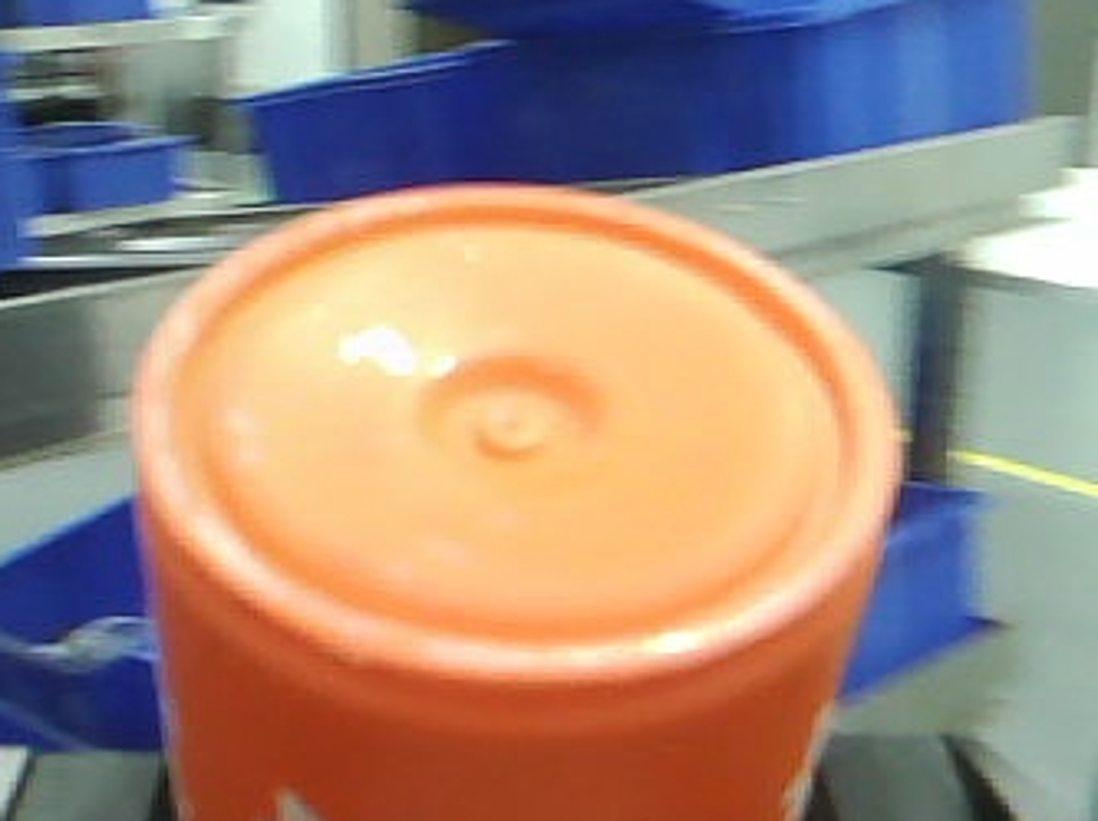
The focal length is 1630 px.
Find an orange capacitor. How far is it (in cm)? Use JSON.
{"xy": [512, 664], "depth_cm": 8.0}
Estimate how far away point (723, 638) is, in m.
0.08
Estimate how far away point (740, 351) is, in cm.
9.9
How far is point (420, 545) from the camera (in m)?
0.09
